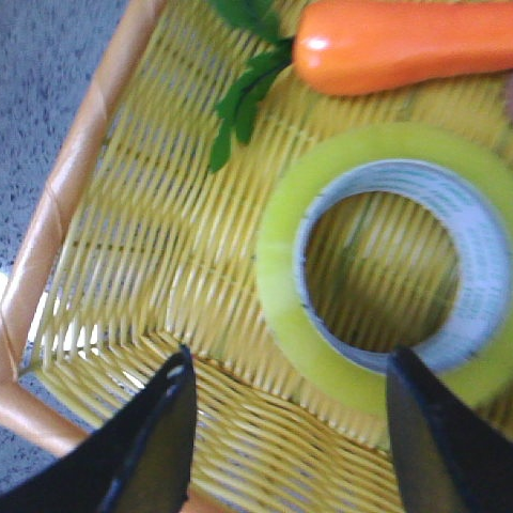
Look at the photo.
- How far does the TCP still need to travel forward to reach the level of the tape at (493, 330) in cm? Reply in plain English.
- Close to 7.2 centimeters.
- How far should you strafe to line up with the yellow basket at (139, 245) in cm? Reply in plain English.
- About 6.4 centimeters to the left, I think.
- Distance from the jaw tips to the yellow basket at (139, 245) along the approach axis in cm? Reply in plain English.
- The yellow basket at (139, 245) is 11.8 centimeters ahead.
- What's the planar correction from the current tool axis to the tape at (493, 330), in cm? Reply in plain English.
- It's 7.7 centimeters to the right and 2.7 centimeters down in the gripper's frame.
